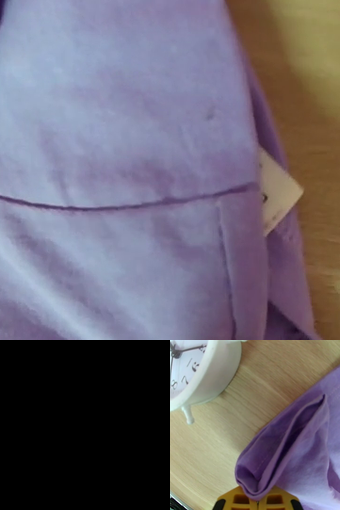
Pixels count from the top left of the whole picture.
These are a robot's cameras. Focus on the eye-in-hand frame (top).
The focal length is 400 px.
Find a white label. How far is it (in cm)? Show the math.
Location: (278, 192)
Edge pixels: (261, 191), (303, 189)
Span in pixels = sqrt((303 - 261)**2 + (191 - 189)**2) = 42 px
Real span ~ 1.1 cm
Distance = focal length * real span / span in pixels = 400 * 1.1 / 42 = 10.5 cm
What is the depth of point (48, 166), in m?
0.116
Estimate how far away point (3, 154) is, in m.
0.121
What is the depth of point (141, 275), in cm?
12.0
